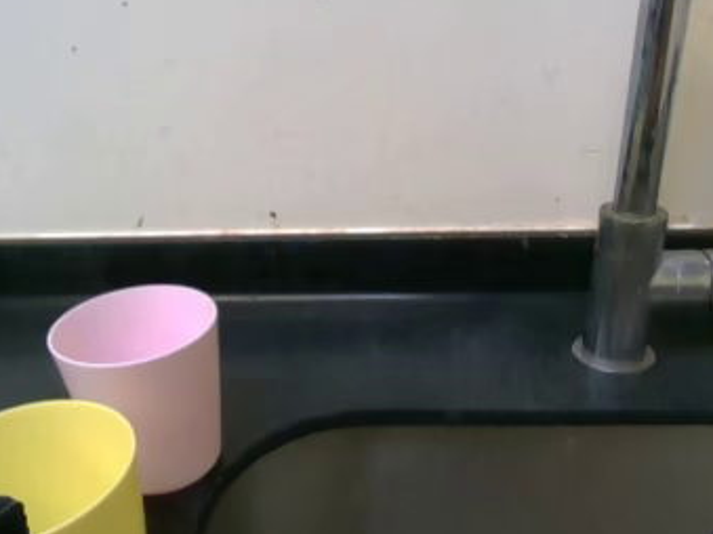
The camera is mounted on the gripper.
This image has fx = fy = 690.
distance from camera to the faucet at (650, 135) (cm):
35.7
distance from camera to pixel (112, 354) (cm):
34.2
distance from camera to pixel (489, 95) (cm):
46.0
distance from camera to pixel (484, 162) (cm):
47.7
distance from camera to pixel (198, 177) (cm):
49.4
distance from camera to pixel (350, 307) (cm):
49.4
